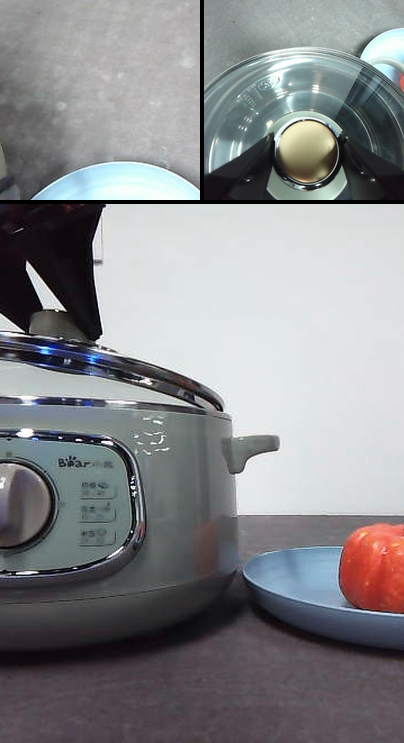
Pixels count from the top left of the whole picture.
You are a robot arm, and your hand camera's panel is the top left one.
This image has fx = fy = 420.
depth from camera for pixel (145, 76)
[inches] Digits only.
18.0

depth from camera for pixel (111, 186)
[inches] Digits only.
14.9

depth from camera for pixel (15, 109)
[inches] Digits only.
18.4

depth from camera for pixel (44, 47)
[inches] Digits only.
20.2

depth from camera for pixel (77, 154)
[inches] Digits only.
16.5

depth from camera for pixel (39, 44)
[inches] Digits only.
20.4

